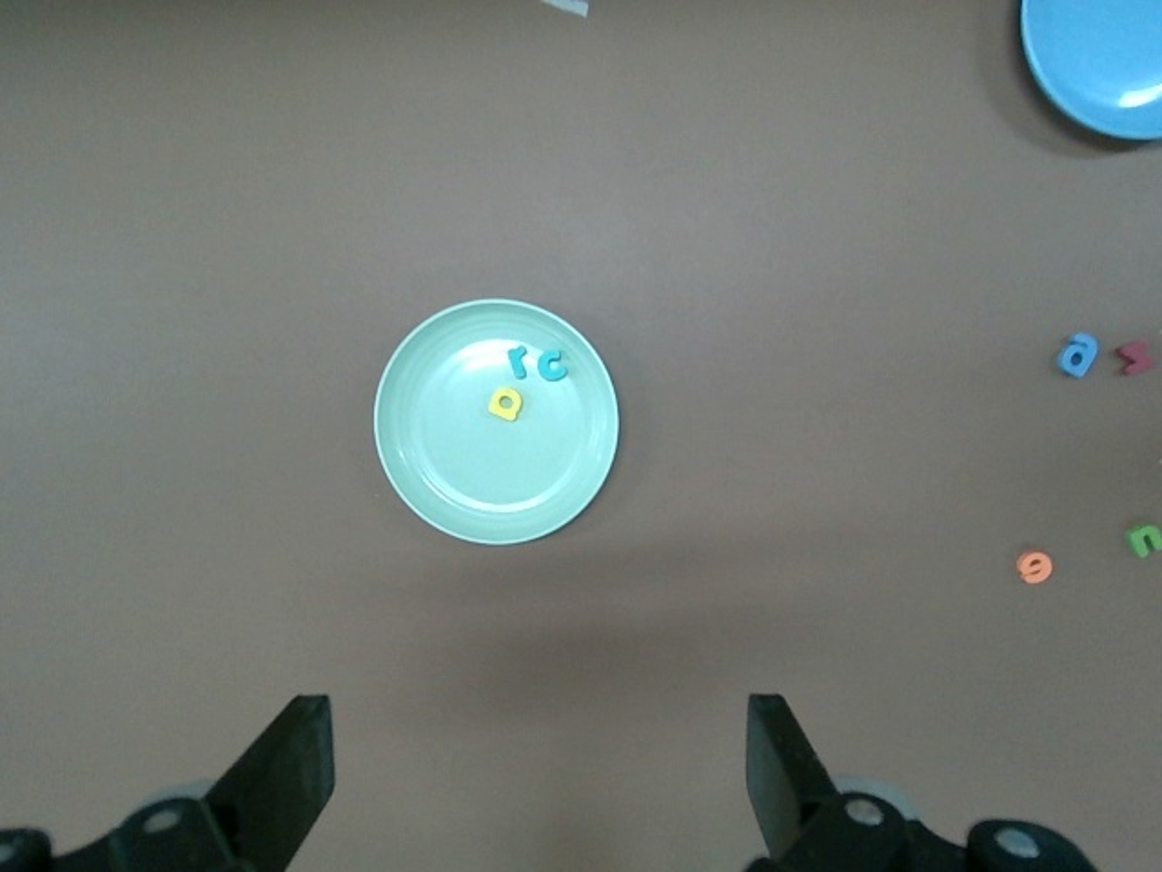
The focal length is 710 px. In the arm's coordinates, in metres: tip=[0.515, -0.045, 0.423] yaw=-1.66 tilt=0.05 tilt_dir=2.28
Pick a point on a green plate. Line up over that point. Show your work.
Green plate: pixel (494, 480)
Where the gripper would land: (590, 458)
Offset right in the picture ≈ -0.082 m
Offset up in the picture ≈ -0.018 m
Picture right, in the arm's axes = (cos(yaw), sin(yaw)) = (cos(-1.66), sin(-1.66)) = (-0.089, -0.996)
Picture up, in the arm's axes = (-sin(yaw), cos(yaw)) = (0.996, -0.089)
Move = offset right · picture right + offset up · picture up = -0.082 · (-0.089, -0.996) + (-0.018) · (0.996, -0.089) = (-0.011, 0.083) m
Target = tip + move = (0.515, -0.045) + (-0.011, 0.083) = (0.504, 0.038) m
Distance to move = √((-0.011)² + 0.083²) = 0.084 m
Already lined up (within 0.02 m)? 0.084 ≥ 0.02, so no
